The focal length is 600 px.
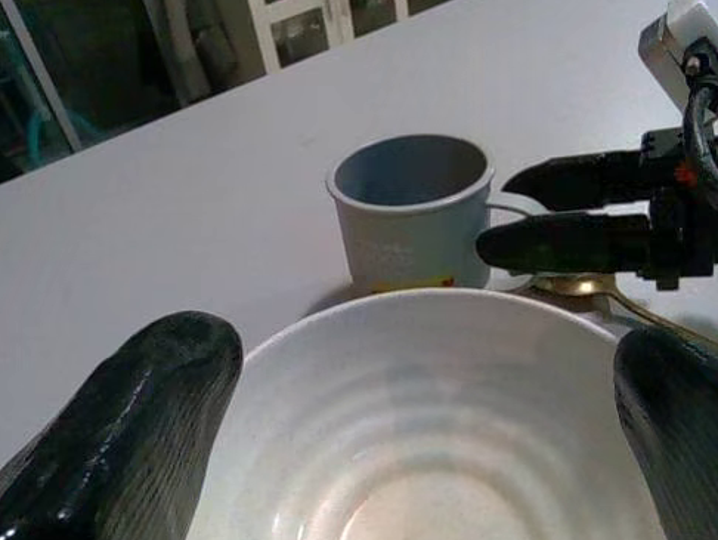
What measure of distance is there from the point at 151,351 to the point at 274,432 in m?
0.131

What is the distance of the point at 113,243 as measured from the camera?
430 mm

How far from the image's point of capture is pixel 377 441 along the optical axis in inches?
8.52

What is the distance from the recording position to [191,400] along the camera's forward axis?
78 mm

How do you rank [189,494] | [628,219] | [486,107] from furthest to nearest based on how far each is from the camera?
[486,107] → [628,219] → [189,494]

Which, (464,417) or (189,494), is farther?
(464,417)

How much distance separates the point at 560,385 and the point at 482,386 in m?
0.028

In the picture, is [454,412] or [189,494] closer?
[189,494]

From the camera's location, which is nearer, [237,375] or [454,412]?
[237,375]

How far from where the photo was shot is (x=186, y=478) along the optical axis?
8.0cm

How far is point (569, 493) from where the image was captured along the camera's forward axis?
0.195 m

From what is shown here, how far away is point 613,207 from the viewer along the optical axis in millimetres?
343

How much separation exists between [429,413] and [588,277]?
13.4 cm

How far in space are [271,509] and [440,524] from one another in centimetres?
5.8

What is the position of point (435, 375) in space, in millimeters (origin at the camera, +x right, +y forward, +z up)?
(29, 221, -39)

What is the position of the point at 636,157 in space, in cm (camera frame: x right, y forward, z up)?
(13.1, 28.0, 5.3)

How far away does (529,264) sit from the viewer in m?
0.270

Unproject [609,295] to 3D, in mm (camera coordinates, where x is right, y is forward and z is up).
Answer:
(127, 298, -13)

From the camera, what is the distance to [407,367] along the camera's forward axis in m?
0.221

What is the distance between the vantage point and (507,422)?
21.1cm

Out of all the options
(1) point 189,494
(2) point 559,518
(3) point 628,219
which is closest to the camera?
(1) point 189,494

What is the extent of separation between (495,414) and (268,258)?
207mm

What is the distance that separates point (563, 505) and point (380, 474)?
6.3cm
